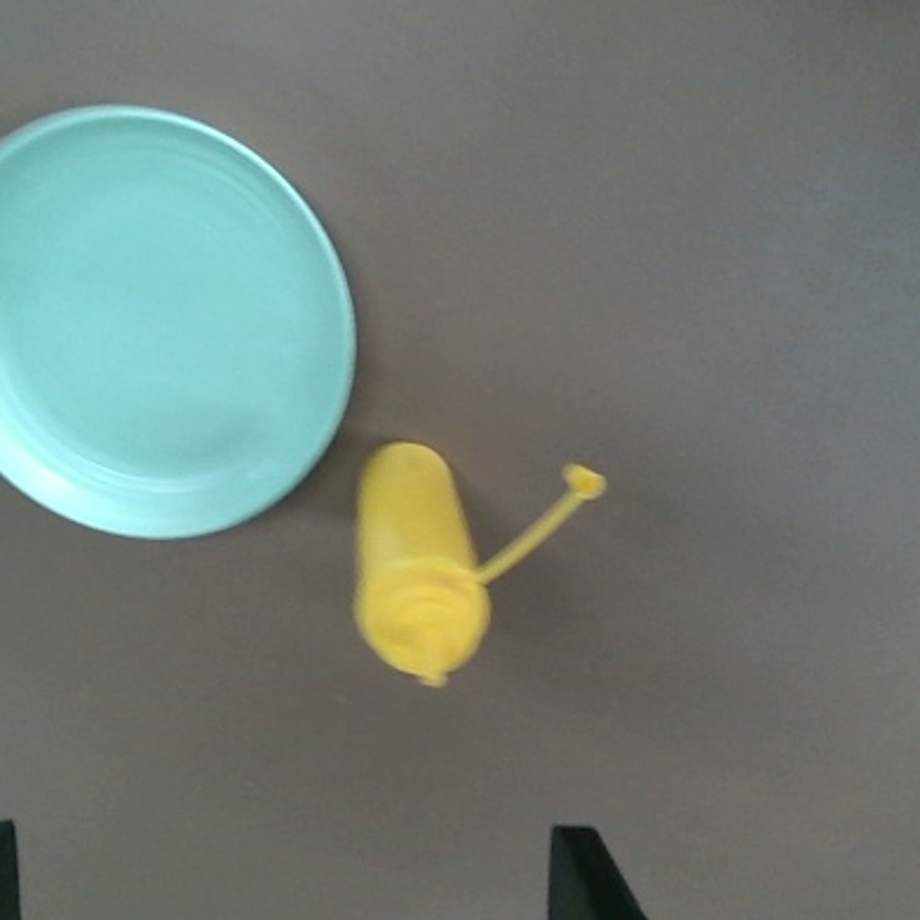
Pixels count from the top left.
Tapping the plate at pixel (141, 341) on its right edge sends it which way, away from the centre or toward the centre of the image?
away from the centre
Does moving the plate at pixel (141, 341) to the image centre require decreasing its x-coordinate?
no
